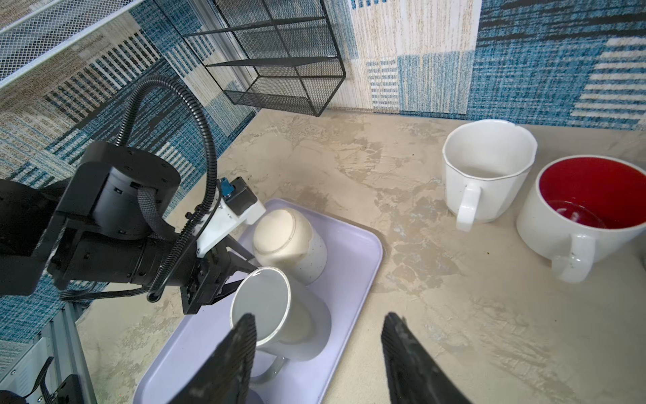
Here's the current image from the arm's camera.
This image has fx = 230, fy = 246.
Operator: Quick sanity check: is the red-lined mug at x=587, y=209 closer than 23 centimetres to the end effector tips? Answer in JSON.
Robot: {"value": false}
